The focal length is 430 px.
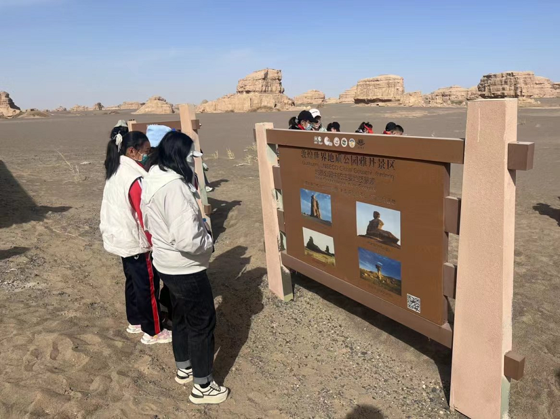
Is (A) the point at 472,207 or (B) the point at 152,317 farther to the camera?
(B) the point at 152,317

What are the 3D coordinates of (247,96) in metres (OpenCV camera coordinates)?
(-4.73, -16.44, 62.28)

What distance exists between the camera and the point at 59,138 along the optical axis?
88.3 ft

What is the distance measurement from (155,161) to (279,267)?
2.36 meters

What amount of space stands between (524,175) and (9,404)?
1241 cm

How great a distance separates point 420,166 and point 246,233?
15.8 feet

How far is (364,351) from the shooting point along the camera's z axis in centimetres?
388

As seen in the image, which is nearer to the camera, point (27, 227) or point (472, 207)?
point (472, 207)

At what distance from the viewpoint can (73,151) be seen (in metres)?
19.6

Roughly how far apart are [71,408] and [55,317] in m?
1.47

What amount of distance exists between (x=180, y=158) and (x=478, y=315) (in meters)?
2.16

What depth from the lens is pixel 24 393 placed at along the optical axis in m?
2.96

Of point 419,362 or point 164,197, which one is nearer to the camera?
point 164,197

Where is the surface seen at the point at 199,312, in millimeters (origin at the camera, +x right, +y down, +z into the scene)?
(-562, 718, 3000)

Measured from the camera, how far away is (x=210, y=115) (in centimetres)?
5378

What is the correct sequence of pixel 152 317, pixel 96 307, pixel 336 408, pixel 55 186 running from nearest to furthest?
pixel 336 408 < pixel 152 317 < pixel 96 307 < pixel 55 186

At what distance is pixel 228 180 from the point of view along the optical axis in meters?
12.3

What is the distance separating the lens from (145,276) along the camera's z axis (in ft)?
11.7

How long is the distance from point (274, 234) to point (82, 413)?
2.53 metres

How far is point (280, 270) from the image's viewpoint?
15.7 ft

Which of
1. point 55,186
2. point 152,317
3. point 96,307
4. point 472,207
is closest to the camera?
point 472,207

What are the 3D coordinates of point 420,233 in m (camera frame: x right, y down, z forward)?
(0.98, 0.17, 3.00)

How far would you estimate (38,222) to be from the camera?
7.06 m
